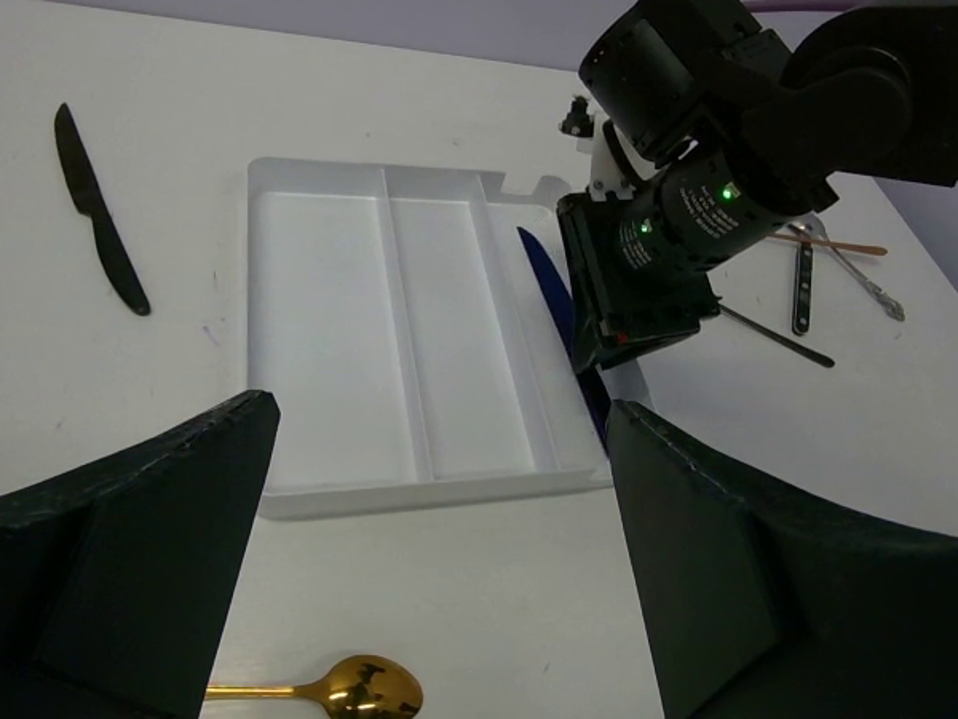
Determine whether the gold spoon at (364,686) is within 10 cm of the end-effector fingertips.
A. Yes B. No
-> B
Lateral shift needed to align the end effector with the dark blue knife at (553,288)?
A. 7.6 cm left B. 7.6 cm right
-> B
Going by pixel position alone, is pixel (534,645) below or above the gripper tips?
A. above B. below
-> B
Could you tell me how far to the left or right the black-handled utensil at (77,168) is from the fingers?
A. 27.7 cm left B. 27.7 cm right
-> A
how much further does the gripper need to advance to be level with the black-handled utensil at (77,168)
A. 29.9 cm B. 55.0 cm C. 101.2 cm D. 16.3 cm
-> A
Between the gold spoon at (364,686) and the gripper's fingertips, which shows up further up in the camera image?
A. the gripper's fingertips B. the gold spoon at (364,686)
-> A
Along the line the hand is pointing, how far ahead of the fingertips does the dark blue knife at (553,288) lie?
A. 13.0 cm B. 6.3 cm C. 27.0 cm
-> C
